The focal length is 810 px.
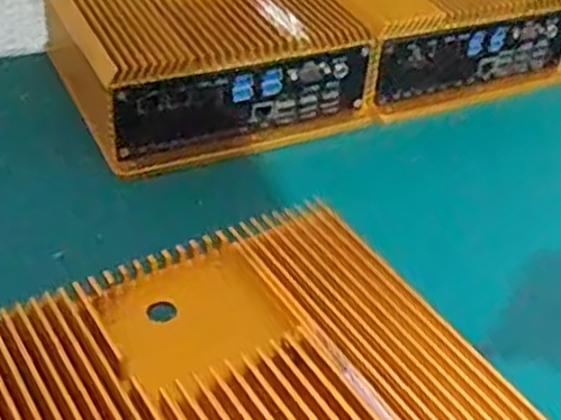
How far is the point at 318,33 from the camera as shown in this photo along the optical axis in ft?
1.717

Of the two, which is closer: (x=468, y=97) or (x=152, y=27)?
(x=152, y=27)

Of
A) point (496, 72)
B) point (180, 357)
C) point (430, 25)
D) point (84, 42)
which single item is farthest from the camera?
point (496, 72)

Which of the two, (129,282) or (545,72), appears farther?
(545,72)

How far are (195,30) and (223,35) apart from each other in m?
0.018

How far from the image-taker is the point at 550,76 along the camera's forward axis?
2.064 feet

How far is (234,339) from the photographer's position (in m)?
0.355

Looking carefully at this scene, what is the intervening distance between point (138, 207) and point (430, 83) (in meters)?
0.256

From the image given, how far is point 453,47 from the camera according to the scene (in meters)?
0.573

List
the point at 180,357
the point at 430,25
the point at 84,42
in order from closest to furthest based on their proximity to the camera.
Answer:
the point at 180,357 < the point at 84,42 < the point at 430,25

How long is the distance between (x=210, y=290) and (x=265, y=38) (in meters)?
0.211

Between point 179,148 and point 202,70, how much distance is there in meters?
0.059

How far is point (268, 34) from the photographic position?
1.683 feet

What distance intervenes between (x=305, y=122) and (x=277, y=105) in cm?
2.8

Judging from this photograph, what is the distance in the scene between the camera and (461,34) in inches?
22.36

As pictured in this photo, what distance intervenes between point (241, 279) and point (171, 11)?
245 mm

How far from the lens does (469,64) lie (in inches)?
23.41

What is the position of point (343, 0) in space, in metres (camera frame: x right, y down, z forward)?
(0.044, -0.147, 0.560)

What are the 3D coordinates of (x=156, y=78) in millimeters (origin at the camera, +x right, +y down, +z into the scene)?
(-72, -77, 470)

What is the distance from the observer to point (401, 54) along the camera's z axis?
55.2cm

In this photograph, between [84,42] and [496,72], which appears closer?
[84,42]

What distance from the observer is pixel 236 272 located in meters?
0.363

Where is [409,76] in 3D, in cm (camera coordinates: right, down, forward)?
(9.2, -9.5, 56.9)
